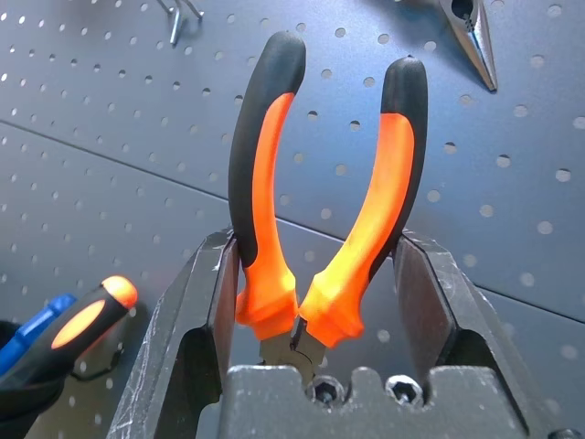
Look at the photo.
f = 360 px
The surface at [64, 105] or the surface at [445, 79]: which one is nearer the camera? surface at [445, 79]
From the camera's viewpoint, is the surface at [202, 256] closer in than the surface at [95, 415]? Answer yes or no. Yes.
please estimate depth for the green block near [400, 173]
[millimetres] Green block not found.
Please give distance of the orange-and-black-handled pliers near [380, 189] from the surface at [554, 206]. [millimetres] 103
